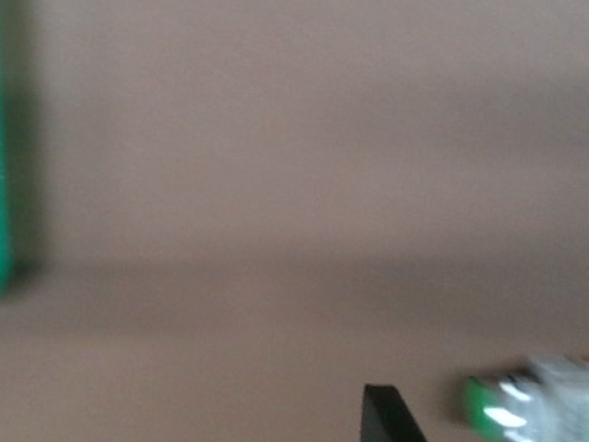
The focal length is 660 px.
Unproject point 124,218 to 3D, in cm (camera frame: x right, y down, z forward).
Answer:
(-7.5, -0.1, 28.1)

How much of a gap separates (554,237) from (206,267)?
149mm

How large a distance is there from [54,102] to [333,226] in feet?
0.429

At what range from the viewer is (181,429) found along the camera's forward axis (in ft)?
1.018

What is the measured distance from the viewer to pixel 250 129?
0.274 meters

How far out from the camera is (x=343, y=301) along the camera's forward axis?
0.297m

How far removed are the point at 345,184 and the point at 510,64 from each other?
0.082 metres

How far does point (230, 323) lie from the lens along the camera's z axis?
0.297 metres

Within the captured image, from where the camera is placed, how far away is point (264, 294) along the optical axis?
0.294 m

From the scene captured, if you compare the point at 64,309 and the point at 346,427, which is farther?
the point at 346,427

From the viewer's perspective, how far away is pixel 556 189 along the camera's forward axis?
28.8 cm

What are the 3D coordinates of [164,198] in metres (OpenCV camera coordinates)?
(-0.056, -0.010, 0.280)

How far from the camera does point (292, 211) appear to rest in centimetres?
28.5

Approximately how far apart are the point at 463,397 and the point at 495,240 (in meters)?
0.075

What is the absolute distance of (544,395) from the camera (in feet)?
0.939

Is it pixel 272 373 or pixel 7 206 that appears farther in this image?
pixel 272 373

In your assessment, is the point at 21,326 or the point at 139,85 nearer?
the point at 139,85

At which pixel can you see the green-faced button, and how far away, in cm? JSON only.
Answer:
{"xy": [561, 412], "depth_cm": 28.2}
